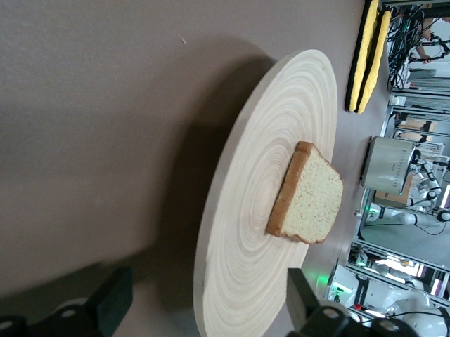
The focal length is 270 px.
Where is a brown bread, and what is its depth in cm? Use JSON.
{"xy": [309, 200], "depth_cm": 33.9}
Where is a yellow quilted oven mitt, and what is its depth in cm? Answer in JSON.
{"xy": [369, 56], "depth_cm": 58.9}
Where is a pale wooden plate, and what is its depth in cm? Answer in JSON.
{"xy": [267, 210], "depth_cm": 29.5}
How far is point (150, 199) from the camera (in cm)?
16.0
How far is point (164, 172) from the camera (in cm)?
16.5
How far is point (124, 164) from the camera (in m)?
0.137
